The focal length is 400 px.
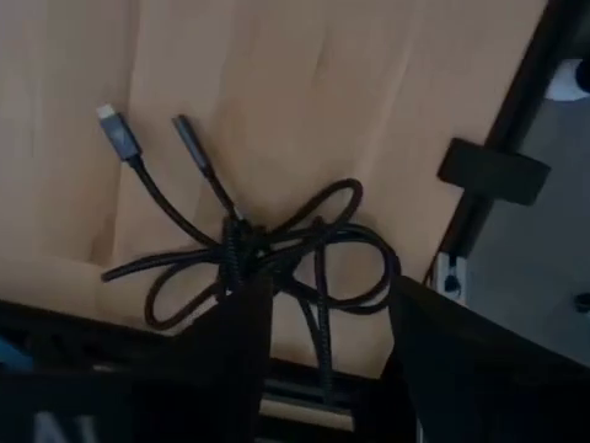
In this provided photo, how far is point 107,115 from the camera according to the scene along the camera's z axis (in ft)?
0.695

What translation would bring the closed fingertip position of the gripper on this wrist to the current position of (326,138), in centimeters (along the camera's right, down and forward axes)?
(0.6, -6.8, 12.0)

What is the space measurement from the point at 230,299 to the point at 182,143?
0.537 ft

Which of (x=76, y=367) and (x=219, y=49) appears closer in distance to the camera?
(x=219, y=49)

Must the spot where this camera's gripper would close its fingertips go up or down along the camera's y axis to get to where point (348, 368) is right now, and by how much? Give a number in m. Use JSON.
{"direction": "down", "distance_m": 0.089}

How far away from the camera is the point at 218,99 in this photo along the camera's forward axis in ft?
0.719

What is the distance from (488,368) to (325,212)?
0.616 ft

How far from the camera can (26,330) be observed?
0.259 metres

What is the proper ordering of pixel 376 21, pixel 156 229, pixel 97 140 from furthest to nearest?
pixel 156 229, pixel 97 140, pixel 376 21

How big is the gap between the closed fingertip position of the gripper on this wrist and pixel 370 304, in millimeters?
169

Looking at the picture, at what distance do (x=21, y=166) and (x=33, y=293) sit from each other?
0.089 m

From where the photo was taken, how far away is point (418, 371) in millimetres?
85

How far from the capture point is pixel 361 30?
207 millimetres

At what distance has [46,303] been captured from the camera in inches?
10.64

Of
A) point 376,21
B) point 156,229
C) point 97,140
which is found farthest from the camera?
point 156,229

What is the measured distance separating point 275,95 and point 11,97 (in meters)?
0.145

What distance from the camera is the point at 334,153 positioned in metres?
0.232

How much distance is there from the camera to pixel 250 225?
0.795ft

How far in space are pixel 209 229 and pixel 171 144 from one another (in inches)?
2.20

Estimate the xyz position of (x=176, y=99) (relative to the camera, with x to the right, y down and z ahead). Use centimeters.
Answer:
(-6.5, -6.7, 21.9)

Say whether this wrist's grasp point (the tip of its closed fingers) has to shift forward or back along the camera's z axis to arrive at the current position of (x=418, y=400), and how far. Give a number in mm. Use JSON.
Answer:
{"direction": "back", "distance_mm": 24}

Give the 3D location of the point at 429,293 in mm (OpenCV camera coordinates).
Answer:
(31, 16, 90)

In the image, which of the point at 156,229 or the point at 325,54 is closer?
the point at 325,54

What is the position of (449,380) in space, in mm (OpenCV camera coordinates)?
(29, 29, 73)

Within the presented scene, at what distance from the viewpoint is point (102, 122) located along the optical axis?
20.8 cm

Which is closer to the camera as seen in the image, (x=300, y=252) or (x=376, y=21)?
(x=376, y=21)

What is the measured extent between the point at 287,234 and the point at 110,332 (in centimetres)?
14.1
